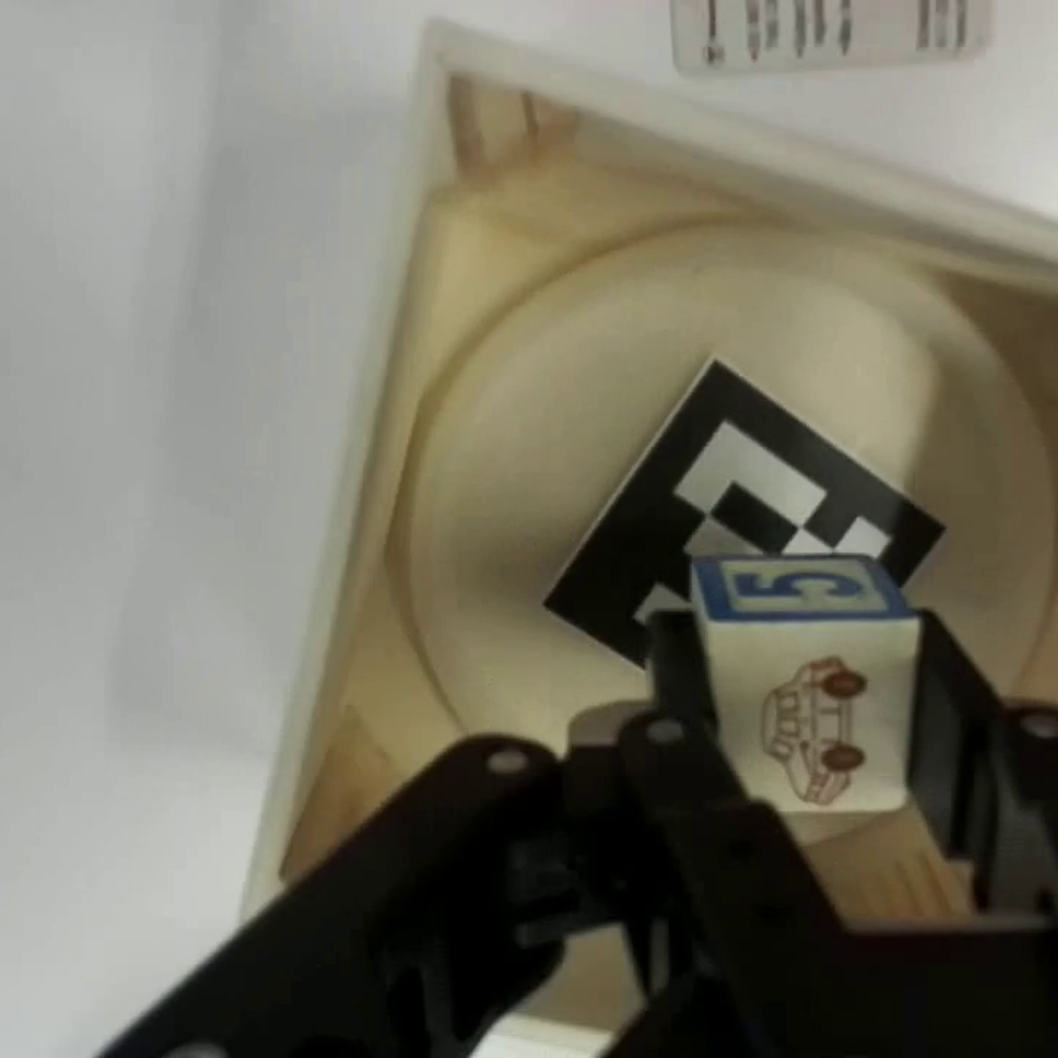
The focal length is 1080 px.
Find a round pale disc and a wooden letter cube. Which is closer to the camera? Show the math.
Round pale disc: at (540, 397), depth ≈ 18.3 cm
Wooden letter cube: at (811, 719), depth ≈ 14.9 cm
Depths: 14.9 < 18.3
Closer: wooden letter cube
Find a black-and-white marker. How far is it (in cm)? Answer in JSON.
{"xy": [673, 506], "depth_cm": 18.8}
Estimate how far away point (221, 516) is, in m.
0.193
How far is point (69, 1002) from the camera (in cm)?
22.1
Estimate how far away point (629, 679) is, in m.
0.199
